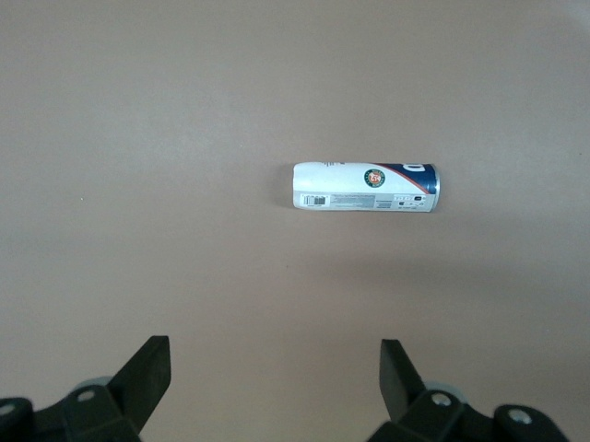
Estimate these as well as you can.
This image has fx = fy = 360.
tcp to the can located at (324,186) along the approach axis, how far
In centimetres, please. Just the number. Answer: 36.1
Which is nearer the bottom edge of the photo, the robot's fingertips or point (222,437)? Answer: point (222,437)
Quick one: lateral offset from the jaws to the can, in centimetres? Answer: right 4.9
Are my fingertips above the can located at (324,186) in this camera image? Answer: no
